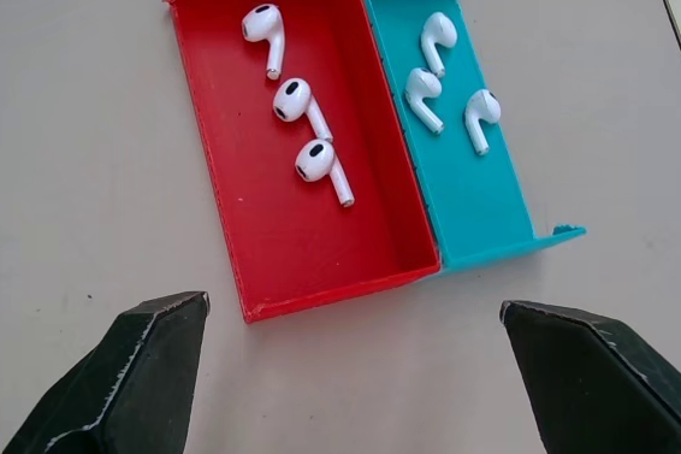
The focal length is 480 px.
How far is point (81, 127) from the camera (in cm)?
18.4
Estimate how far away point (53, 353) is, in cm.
16.5
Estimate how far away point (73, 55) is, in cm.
18.9
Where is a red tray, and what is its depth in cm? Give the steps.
Position in the image: (303, 252)
Edges: (207, 159), (395, 113)
Apparent size = √((395 − 207)² + (159 − 113)²) = 194 px
True size ≈ 7.7 cm
Depth = focal length × true size ÷ apparent size = 480 × 7.7 ÷ 194 = 19.1 cm
